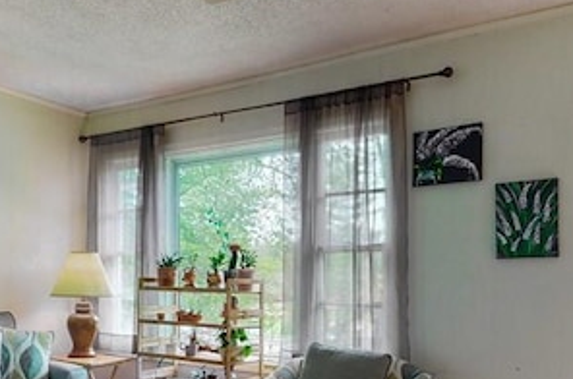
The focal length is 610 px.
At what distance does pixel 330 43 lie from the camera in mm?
3399

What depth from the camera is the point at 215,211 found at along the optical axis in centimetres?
409

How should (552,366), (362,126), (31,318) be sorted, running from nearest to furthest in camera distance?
(552,366)
(362,126)
(31,318)

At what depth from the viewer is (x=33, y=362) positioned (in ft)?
10.8

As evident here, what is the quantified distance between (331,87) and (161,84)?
1136mm

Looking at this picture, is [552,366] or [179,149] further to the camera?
[179,149]

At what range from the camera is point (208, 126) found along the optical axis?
13.3ft

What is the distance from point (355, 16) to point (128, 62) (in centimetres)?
134

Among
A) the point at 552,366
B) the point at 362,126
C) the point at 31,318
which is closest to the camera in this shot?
the point at 552,366

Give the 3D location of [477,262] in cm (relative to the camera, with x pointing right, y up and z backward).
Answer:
(92, -37, -307)

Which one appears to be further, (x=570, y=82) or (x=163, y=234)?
(x=163, y=234)

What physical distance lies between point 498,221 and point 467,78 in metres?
0.73

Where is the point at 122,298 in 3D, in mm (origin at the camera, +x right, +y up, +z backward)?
(-1205, -801, -4316)

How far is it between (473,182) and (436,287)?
544mm

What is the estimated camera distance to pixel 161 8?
292 centimetres

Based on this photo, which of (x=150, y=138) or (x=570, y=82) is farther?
(x=150, y=138)

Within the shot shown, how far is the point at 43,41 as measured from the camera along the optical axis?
3.26m

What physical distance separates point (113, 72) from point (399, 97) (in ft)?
5.60

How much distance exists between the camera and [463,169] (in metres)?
3.14

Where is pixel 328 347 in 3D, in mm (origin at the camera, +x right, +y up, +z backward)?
(207, -808, -3064)

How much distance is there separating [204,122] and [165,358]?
5.09 ft

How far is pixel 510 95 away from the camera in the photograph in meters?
3.12

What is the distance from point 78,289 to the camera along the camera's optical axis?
3.81 m
